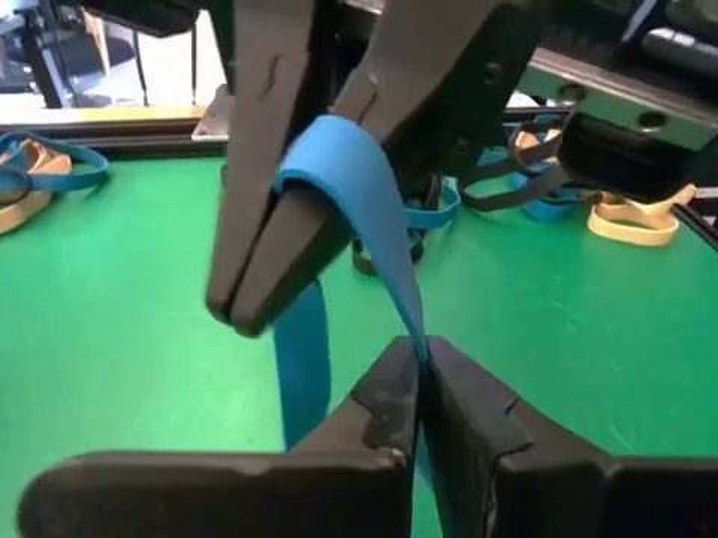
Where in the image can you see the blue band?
(407, 317)

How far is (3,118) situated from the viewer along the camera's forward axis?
56.9 cm

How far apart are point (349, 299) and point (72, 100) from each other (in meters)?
2.08

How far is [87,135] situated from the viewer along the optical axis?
0.54 metres

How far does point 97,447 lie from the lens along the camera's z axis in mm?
240

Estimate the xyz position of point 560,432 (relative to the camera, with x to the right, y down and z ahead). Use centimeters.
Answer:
(2.6, 2.1, 6.1)

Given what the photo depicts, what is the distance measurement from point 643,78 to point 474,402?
95 millimetres

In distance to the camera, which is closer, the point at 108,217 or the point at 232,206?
the point at 232,206

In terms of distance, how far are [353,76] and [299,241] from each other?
0.115ft

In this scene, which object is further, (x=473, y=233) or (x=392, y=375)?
(x=473, y=233)

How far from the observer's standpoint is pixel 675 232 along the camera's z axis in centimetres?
36.3

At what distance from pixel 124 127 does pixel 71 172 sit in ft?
0.33

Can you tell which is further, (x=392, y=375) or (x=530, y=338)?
(x=530, y=338)

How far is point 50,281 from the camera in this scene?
34.7 cm

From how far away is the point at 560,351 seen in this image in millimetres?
284

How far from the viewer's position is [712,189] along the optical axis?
22.61 inches

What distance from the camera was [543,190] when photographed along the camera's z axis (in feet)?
1.26

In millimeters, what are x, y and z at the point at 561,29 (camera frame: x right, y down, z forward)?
(47, -56, 111)
